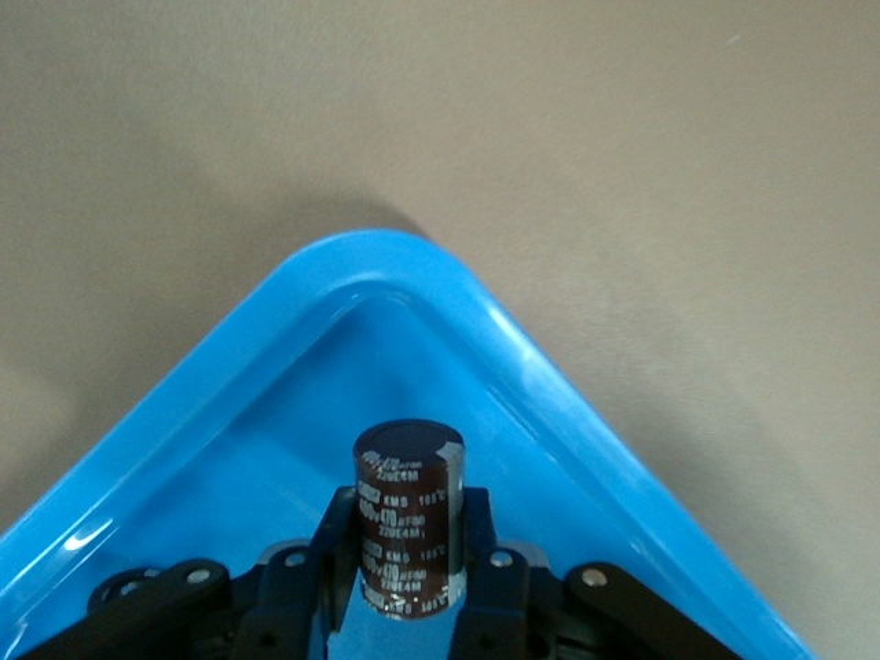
How much is the width of the upright brown capacitor?
1) 0.4 centimeters 2) 1.4 centimeters 3) 2.6 centimeters 4) 0.7 centimeters
Answer: 3) 2.6 centimeters
How long is the upright brown capacitor in reality?
1) 0.6 centimeters 2) 1.2 centimeters 3) 5.1 centimeters 4) 2.5 centimeters
Answer: 3) 5.1 centimeters
